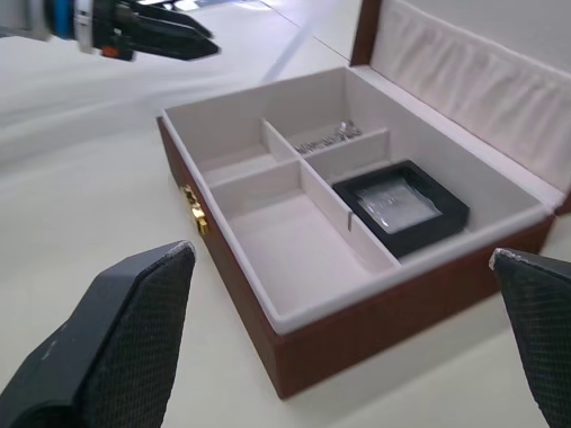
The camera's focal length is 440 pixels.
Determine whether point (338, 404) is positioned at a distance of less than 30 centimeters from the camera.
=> yes
